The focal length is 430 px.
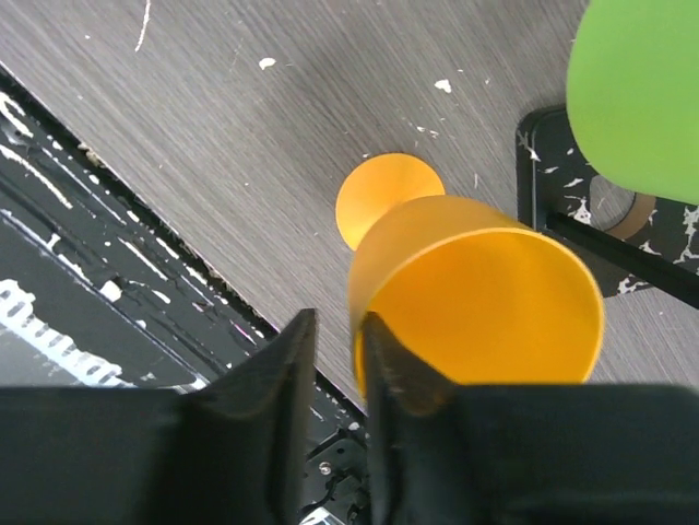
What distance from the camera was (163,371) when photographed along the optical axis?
0.320 metres

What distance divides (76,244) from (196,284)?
0.260 ft

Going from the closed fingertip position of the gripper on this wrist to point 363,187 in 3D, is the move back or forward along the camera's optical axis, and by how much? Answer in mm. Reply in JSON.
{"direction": "forward", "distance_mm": 128}

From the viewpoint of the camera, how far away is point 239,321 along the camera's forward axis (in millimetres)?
312

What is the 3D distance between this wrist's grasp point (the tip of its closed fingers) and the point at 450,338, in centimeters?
6.9

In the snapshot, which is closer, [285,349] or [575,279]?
[285,349]

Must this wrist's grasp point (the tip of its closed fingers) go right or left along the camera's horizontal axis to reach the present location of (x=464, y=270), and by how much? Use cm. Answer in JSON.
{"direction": "right", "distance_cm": 5.9}

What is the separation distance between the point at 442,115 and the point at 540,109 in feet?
0.204

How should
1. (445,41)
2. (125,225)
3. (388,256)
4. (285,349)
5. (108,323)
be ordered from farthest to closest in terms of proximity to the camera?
1. (108,323)
2. (125,225)
3. (445,41)
4. (388,256)
5. (285,349)

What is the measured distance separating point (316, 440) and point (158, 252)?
0.199m

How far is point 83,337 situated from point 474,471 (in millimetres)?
338

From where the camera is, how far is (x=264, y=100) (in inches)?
10.08

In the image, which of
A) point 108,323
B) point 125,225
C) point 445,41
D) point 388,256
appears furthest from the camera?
point 108,323

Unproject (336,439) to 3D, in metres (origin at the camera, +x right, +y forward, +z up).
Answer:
(-0.006, 0.361, -0.145)

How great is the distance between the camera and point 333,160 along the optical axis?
27.4 centimetres

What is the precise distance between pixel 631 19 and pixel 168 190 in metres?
0.247

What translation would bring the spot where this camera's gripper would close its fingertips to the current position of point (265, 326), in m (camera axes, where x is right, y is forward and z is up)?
(-0.055, 0.170, -0.026)

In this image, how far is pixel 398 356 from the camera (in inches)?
3.90

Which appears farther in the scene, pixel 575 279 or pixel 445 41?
pixel 445 41

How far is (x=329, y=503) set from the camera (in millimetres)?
383

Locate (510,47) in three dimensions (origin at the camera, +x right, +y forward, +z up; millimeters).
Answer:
(101, 257, 133)

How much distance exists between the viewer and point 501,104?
26.9 centimetres

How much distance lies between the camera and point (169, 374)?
12.65 inches

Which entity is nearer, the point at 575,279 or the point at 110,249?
the point at 575,279

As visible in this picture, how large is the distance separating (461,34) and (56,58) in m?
0.232

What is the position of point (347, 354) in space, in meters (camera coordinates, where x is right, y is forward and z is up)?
(0.003, 0.333, -0.068)

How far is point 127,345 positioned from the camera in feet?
1.014
